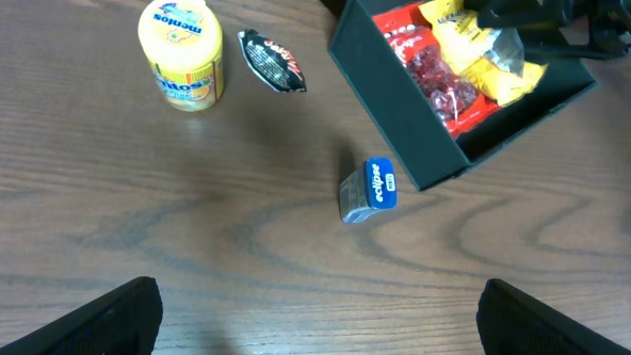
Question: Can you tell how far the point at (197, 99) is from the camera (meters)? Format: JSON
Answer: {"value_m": 0.294}

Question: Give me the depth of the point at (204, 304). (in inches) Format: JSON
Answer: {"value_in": 11.0}

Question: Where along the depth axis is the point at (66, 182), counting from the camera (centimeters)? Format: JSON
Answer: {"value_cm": 27.8}

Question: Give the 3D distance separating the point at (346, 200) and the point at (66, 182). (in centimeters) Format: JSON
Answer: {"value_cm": 23.1}

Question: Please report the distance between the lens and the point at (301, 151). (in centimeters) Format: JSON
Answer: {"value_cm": 33.2}

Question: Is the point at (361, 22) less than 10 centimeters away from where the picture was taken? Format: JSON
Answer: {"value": false}

